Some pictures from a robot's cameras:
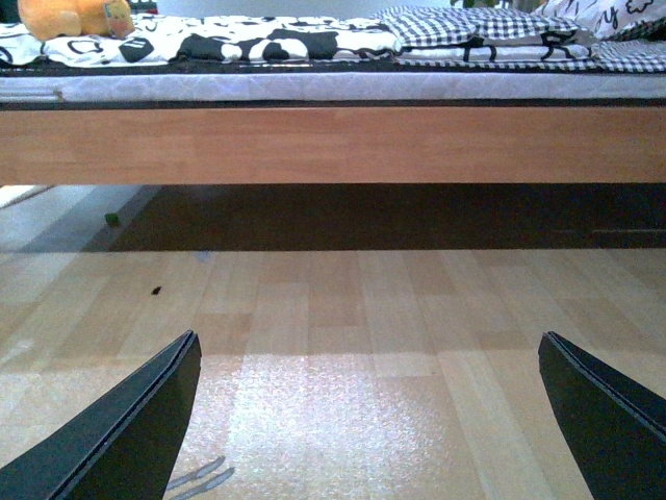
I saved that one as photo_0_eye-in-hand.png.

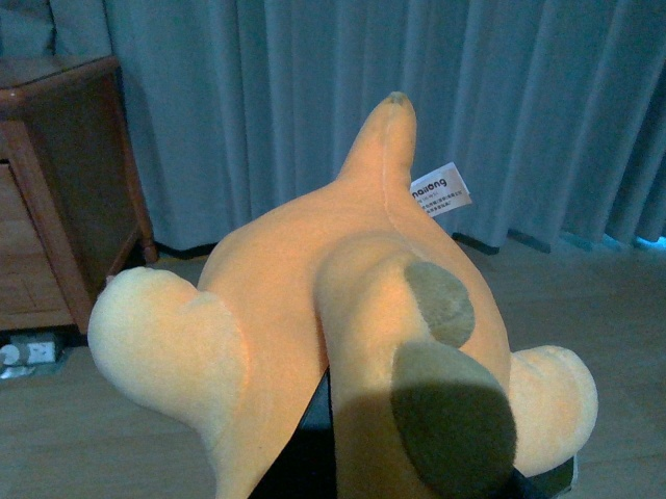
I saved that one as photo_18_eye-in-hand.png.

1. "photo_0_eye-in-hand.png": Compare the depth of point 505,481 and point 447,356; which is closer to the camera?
point 505,481
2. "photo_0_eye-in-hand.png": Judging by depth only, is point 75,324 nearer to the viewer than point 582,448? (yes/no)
no
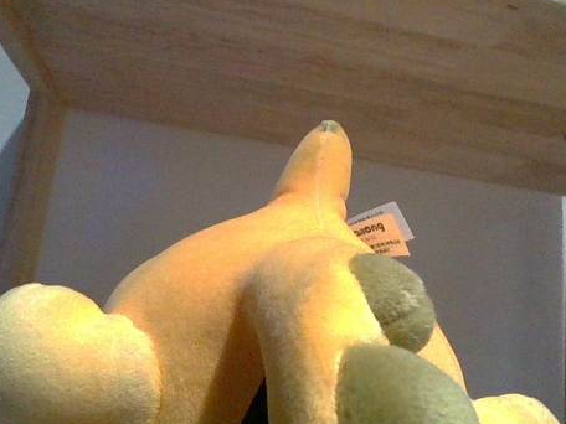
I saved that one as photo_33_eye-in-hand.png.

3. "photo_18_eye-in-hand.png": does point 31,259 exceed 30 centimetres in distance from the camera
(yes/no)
yes
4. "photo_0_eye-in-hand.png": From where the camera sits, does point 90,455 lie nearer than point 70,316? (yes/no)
yes
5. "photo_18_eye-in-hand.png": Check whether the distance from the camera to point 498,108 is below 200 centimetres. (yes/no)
yes
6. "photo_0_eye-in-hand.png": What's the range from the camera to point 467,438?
about 67.5 centimetres
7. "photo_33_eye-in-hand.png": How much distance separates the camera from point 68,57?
about 39.3 centimetres
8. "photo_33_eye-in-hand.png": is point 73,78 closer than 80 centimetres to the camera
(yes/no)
yes
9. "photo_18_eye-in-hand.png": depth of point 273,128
about 91.8 centimetres
